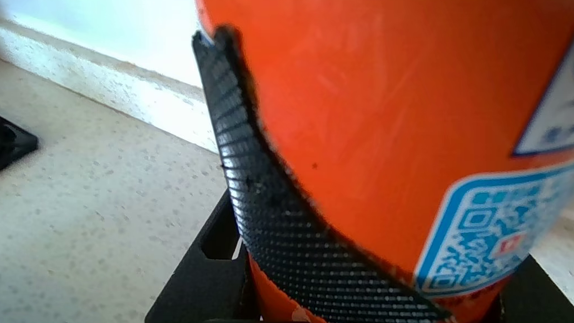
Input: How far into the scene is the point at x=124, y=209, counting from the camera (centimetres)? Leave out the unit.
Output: 23.7
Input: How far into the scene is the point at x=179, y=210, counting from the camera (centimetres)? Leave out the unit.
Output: 23.2
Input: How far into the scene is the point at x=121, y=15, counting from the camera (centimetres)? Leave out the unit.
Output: 25.0
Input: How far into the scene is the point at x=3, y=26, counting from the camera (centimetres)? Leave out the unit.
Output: 35.9
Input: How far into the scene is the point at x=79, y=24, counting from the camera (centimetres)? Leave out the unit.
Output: 29.0
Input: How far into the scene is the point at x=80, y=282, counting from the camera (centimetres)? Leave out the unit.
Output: 20.1
